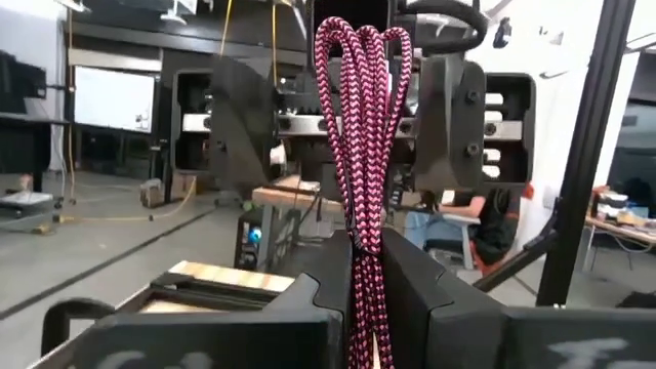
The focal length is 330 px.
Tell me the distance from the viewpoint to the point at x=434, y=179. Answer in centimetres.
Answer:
14.4
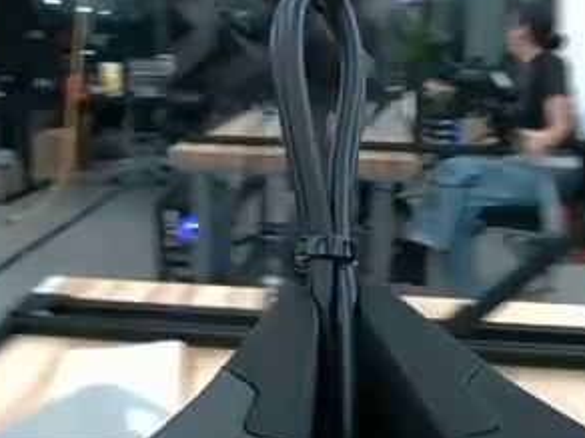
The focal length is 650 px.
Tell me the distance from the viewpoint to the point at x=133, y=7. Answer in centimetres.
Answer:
449.7
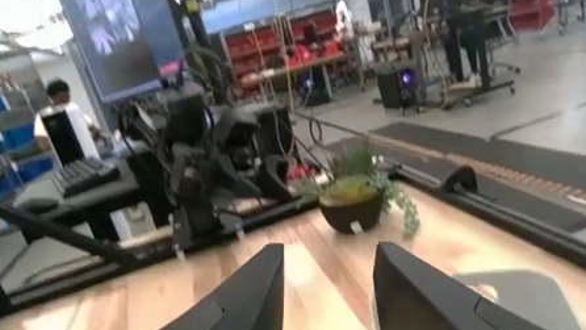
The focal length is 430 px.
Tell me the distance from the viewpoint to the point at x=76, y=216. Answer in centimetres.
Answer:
101.3
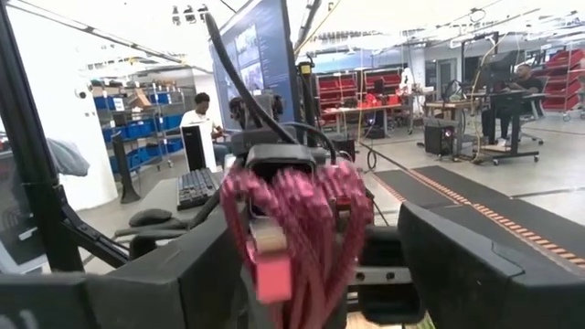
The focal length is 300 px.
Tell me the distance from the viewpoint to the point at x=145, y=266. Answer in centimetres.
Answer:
6.1
